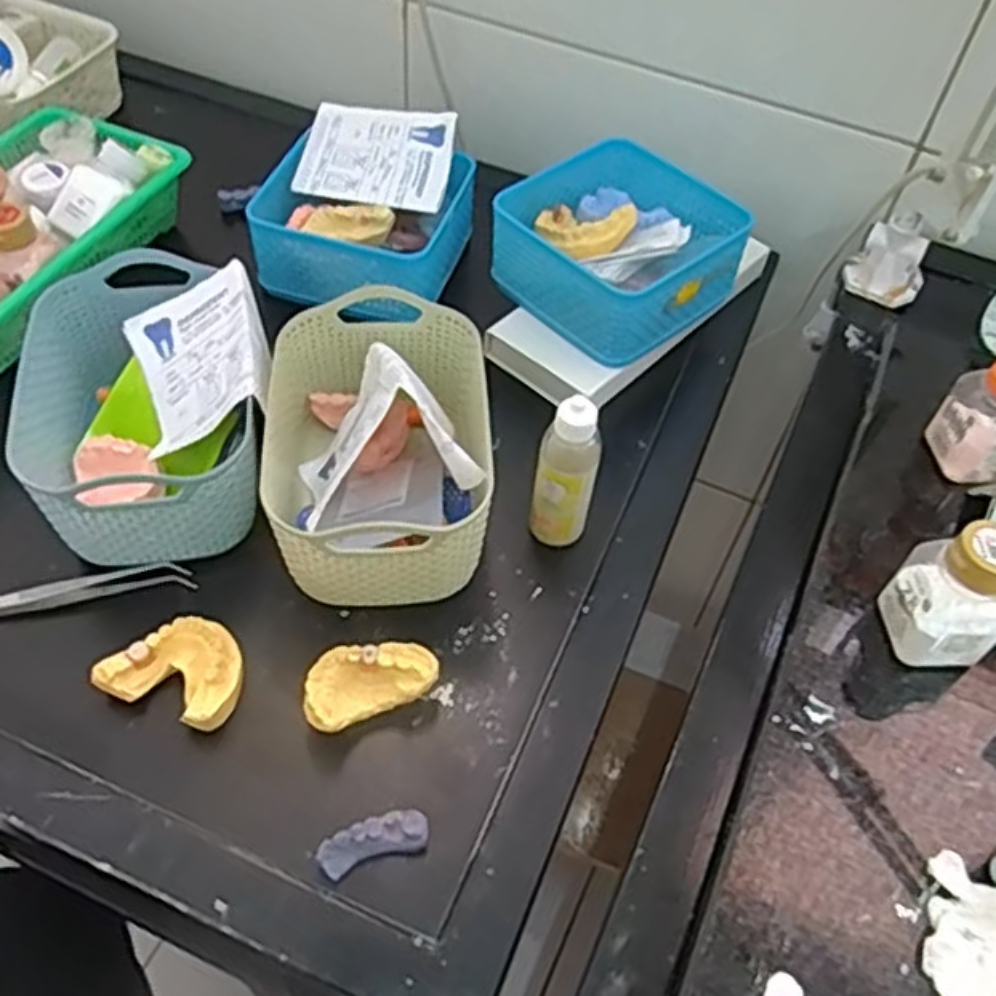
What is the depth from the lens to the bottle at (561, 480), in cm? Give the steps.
Edge pixels: (583, 395), (549, 547)
True size parallel to the image plane ~ 8.6 cm
Size in the image = sqrt((583 - 549)**2 + (547 - 395)**2) = 156 px
Focal length ~ 920 px
Distance from the camera = focal length * true size / size in the image = 920 * 8.6 / 156 = 50.7 cm
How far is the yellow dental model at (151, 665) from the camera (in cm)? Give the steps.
Edge pixels: (95, 663), (230, 716)
True size parallel to the image plane ~ 7.5 cm
Size in the image = sqrt((230 - 95)**2 + (716 - 663)**2) = 145 px
Distance from the camera = focal length * true size / size in the image = 920 * 7.5 / 145 = 47.6 cm
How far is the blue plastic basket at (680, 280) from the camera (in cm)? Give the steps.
Edge pixels: (511, 185), (707, 315)
True size parallel to the image plane ~ 15.9 cm
Size in the image = sqrt((707 - 511)**2 + (315 - 185)**2) = 235 px
Distance from the camera = focal length * true size / size in the image = 920 * 15.9 / 235 = 62.2 cm
